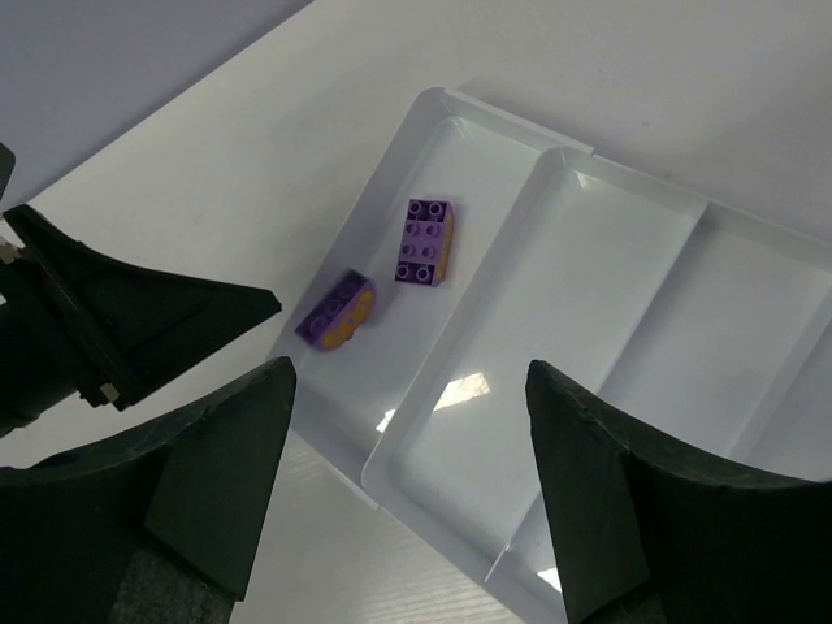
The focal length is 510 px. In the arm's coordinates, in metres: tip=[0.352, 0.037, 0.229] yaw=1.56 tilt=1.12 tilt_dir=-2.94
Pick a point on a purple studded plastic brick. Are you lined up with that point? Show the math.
Purple studded plastic brick: at (429, 226)
Going straight down, the gripper lands at: (547, 394)
Gap right in the picture: about -0.073 m
Gap up in the picture: about 0.118 m
Picture right, in the arm's axes = (cos(yaw), sin(yaw)) = (cos(1.56), sin(1.56)) = (0.011, 1.000)
Picture up, in the arm's axes = (-sin(yaw), cos(yaw)) = (-1.000, 0.011)
Move = gap right * picture right + gap up * picture up = -0.073 * (0.011, 1.000) + 0.118 * (-1.000, 0.011) = (-0.119, -0.072) m
New position = tip + move = (0.352, 0.037) + (-0.119, -0.072) = (0.233, -0.035) m
Length of the move = sqrt((-0.119)^2 + (-0.072)^2) = 0.139 m
Lined up (within 0.02 m)? 0.139 >= 0.02, so no
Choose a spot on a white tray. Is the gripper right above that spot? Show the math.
White tray: at (685, 308)
Going straight down, the gripper lands at: (547, 394)
Gap right in the picture: about 0.086 m
Gap up in the picture: about 0.051 m
Picture right, in the arm's axes = (cos(yaw), sin(yaw)) = (cos(1.56), sin(1.56)) = (0.011, 1.000)
Picture up, in the arm's axes = (-sin(yaw), cos(yaw)) = (-1.000, 0.011)
Move = gap right * picture right + gap up * picture up = 0.086 * (0.011, 1.000) + 0.051 * (-1.000, 0.011) = (-0.050, 0.087) m
New position = tip + move = (0.352, 0.037) + (-0.050, 0.087) = (0.302, 0.124) m
Length of the move = sqrt((-0.050)^2 + 0.087^2) = 0.100 m
Lined up (within 0.02 m)? 0.100 >= 0.02, so no
